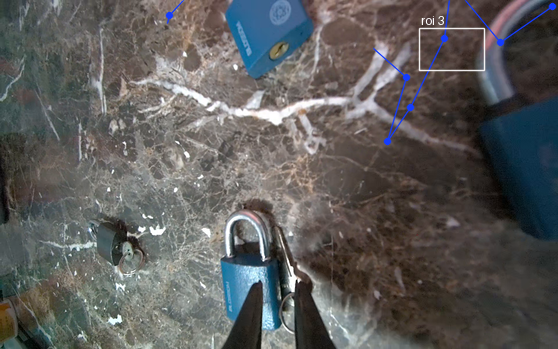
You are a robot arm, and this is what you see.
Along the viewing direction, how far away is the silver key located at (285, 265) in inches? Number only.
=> 4.5
